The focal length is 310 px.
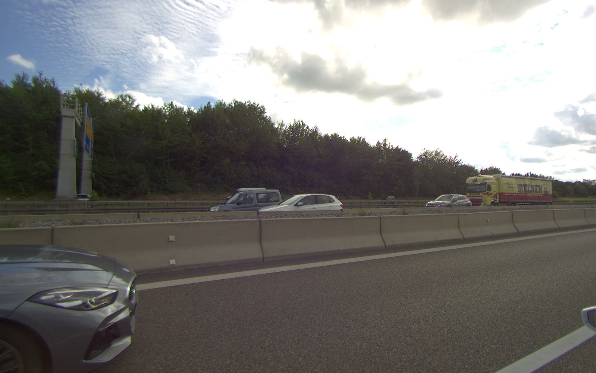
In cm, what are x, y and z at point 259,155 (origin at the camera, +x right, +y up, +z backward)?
(-794, 623, -6031)

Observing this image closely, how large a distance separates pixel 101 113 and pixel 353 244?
4969 centimetres

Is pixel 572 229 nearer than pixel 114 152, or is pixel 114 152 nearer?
pixel 572 229

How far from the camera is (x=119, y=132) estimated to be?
44.2 m

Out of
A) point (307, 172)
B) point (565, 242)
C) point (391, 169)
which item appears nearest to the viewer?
point (565, 242)

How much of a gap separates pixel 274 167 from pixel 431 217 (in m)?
47.2

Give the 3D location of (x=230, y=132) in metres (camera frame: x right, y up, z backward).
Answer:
(-12.61, 9.66, -55.09)

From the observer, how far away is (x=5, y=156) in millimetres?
35381

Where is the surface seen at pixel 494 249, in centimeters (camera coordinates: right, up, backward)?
(493, -148, -773)

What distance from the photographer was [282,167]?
58447 mm

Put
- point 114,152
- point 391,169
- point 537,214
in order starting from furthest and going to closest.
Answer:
1. point 391,169
2. point 114,152
3. point 537,214

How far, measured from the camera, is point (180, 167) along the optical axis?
160 feet

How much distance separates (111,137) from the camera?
45077 millimetres

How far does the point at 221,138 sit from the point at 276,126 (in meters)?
12.8

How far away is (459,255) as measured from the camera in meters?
6.98

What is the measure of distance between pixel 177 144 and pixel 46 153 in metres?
15.6

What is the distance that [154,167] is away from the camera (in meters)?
43.7

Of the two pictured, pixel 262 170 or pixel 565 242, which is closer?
pixel 565 242

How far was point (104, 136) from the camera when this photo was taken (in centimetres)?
4570

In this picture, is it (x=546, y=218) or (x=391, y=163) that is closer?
(x=546, y=218)

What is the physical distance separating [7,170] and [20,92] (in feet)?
30.3

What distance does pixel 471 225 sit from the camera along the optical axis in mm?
10464

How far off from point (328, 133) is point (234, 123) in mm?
20624
